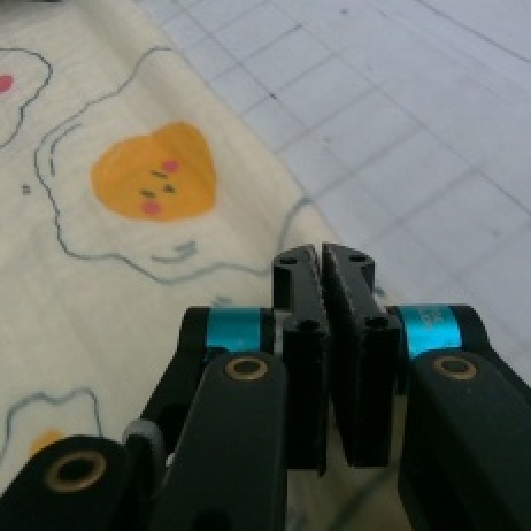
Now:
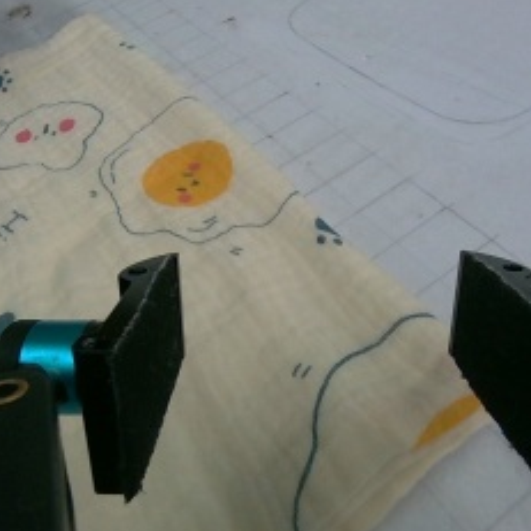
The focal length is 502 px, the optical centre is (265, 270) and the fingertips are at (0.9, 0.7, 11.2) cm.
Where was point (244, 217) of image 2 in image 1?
[236, 253]
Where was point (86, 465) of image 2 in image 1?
out of view
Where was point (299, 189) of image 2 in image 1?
[311, 188]
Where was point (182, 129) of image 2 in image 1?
[154, 102]
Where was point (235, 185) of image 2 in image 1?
[224, 201]
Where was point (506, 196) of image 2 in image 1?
out of view
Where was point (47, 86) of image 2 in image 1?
out of view
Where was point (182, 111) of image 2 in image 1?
[155, 70]
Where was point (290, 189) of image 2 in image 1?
[296, 199]
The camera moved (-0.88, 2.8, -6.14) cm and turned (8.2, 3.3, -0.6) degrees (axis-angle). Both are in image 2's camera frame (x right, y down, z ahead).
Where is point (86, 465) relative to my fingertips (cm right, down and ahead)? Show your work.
Match in image 1: out of view, so can't triangulate
Estimated depth ≈ 13.6 cm
Right of the camera = (x - centre x) * depth / focal length = (86 - 265) * 13.6 / 502 = -4.8 cm
Down from the camera = (y - centre y) * depth / focal length = (465 - 270) * 13.6 / 502 = 5.3 cm
Offset = (right, down, depth) - fingertips = (-4.8, 5.3, 13.6) - (0.9, 0.7, 11.2) = (-5.7, 4.6, 2.4) cm
Between the fingers? no
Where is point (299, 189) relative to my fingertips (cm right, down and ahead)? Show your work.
Match in image 1: (311, 188)
Lens distortion: small
Corrected for the turn = (311, 188) rotated by (-8.2, -3.3, 0.6) degrees = (282, 261)
Disparity in y = 261 - 189 = 72 px
Pixels from centre = 261 - 270 = -9 px
Depth = (focal length * move down - pixels from centre * move ahead) / disparity = (502 * 2.8 - (-9) * (-6.14)) / 72 = (1405.6 - 55.26) / 72 = 1350.34 / 72 = 18.8 cm
Right of the camera = (x - centre x) * depth / focal length = (299 - 265) * 18.8 / 502 = 1.3 cm
Down from the camera = (y - centre y) * depth / focal length = (189 - 270) * 18.8 / 502 = -3.0 cm
Offset = (right, down, depth) - fingertips = (1.3, -3.0, 18.8) - (0.9, 0.7, 11.2) = (0.4, -3.7, 7.6) cm
Between the fingers? no
